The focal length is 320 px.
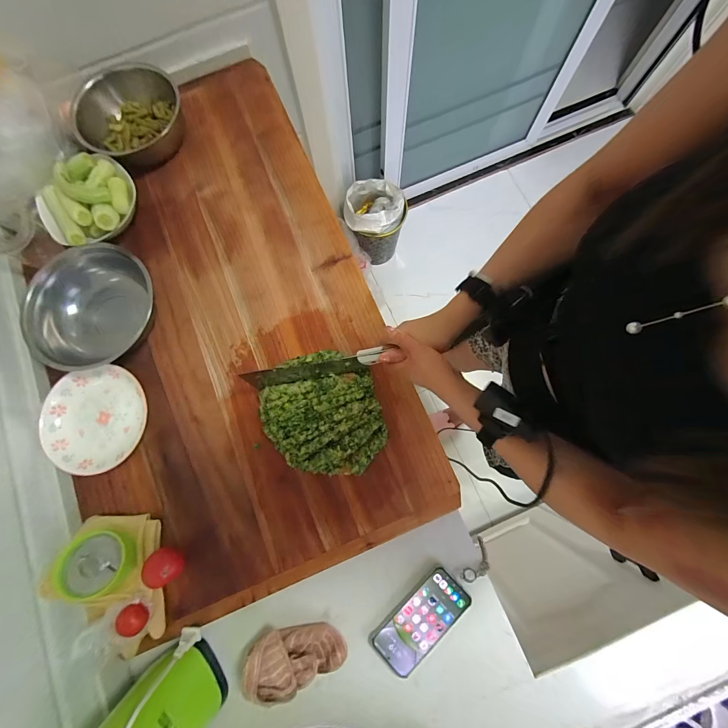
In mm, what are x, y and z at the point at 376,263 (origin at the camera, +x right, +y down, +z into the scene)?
(57, -452, 1454)

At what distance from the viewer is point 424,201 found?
59.42 inches

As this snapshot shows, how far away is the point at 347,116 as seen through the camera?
110.7cm

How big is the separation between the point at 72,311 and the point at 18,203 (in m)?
0.227

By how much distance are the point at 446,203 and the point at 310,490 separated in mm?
1446

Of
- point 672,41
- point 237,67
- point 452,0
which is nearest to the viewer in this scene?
point 237,67

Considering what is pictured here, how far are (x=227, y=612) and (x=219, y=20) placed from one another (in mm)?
1091

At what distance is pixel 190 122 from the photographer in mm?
669

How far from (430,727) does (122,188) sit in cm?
103.0

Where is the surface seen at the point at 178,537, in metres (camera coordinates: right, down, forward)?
(-0.304, 0.285, 0.527)

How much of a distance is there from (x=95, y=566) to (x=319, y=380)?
0.424m

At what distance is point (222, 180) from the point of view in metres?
0.663

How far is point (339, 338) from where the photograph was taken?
0.574 meters

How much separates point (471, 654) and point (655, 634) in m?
0.282

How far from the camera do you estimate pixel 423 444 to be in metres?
0.548

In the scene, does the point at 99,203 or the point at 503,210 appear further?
the point at 503,210

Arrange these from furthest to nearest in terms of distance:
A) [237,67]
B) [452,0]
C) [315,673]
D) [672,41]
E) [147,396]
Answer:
1. [672,41]
2. [452,0]
3. [237,67]
4. [147,396]
5. [315,673]

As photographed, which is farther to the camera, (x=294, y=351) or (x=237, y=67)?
(x=237, y=67)

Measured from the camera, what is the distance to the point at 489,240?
1.464 m

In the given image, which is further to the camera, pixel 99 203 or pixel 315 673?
pixel 99 203

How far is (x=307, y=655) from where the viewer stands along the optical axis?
47.7 centimetres

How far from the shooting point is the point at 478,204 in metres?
1.497

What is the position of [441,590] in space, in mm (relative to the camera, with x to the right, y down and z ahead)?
(123, 360, 512)
